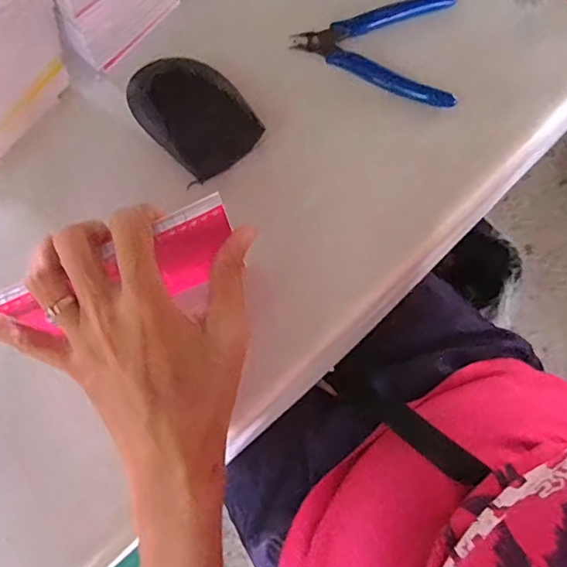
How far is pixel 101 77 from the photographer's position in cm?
36.9

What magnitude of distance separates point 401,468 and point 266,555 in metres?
0.168

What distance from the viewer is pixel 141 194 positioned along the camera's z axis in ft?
1.170

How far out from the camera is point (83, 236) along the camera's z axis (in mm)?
253

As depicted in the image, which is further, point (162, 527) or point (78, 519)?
point (78, 519)

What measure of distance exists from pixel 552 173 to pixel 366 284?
3.267ft

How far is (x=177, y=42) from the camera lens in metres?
0.372

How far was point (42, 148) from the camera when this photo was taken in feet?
1.177

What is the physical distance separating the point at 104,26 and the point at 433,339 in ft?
1.217

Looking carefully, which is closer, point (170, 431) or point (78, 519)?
point (170, 431)

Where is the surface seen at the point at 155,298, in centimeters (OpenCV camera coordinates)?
(-6.2, 0.7, 25.4)

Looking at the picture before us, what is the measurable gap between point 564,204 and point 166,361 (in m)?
1.144

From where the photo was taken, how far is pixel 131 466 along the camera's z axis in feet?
0.839

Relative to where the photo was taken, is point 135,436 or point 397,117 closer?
point 135,436

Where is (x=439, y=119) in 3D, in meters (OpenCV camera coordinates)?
(0.108, -0.114, 0.360)

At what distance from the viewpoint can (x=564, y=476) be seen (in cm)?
27.7

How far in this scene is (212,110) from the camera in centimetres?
33.3

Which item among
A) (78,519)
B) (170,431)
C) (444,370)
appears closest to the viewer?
(170,431)

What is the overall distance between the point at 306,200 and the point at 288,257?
0.134 feet

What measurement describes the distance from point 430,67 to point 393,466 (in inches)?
11.44

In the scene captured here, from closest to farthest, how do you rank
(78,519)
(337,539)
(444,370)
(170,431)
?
1. (170,431)
2. (78,519)
3. (337,539)
4. (444,370)

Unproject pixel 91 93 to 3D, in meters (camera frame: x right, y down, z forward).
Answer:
(-0.138, -0.137, 0.367)

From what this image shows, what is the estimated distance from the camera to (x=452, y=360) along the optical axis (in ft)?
1.569
